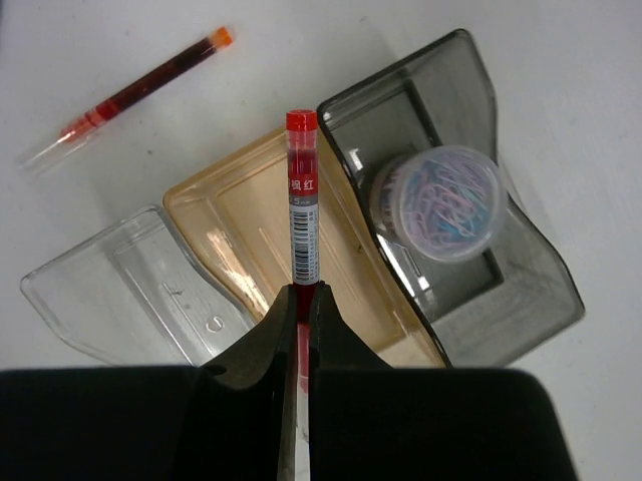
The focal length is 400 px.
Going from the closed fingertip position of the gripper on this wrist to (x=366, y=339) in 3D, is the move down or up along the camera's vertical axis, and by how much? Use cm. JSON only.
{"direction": "down", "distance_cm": 4.5}

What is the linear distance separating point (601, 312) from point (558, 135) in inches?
5.14

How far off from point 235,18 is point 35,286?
0.202m

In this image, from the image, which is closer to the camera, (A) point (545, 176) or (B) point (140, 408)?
(B) point (140, 408)

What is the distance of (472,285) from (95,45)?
0.893 ft

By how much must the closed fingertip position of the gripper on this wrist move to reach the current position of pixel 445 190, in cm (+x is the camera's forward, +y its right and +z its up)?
(5.2, 6.8, 4.6)

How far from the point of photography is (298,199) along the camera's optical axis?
0.125 m

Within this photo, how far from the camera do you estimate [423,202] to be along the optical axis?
0.201 m

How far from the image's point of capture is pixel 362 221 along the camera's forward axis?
246 millimetres

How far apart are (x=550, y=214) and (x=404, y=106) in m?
0.122

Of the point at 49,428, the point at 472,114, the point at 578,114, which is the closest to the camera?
the point at 49,428

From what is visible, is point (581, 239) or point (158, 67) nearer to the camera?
point (158, 67)

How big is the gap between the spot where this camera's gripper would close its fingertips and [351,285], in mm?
111

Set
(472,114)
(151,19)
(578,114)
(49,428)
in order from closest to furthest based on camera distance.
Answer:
1. (49,428)
2. (472,114)
3. (151,19)
4. (578,114)

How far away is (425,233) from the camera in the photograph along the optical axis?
20.2cm

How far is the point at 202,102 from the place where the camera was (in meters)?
0.231

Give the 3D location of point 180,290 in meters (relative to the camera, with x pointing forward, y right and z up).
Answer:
(0.252, -0.091, -0.030)

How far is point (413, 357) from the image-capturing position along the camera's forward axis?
0.895 ft

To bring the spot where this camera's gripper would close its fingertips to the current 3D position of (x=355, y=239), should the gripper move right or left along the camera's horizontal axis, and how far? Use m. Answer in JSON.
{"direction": "right", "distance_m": 0.026}

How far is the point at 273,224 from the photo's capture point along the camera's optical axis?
0.807 ft

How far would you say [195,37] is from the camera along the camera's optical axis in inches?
8.79

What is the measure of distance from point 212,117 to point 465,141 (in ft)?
0.477

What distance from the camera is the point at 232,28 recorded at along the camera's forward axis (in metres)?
0.224

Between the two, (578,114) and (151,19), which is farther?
(578,114)

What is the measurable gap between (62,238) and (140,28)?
13.3 cm

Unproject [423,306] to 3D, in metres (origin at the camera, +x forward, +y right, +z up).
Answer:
(0.266, 0.068, -0.042)

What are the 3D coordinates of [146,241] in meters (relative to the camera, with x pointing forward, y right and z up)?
(0.244, -0.109, 0.001)
